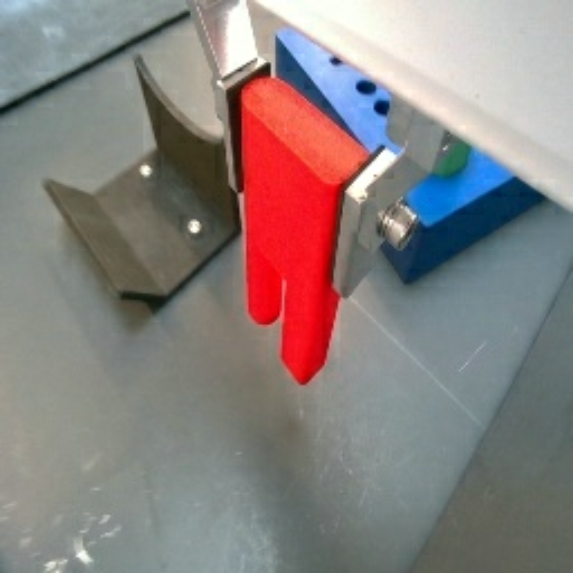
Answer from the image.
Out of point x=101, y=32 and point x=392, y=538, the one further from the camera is point x=101, y=32.
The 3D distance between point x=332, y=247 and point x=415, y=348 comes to 0.156 metres.
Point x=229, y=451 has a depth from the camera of 0.217 metres.
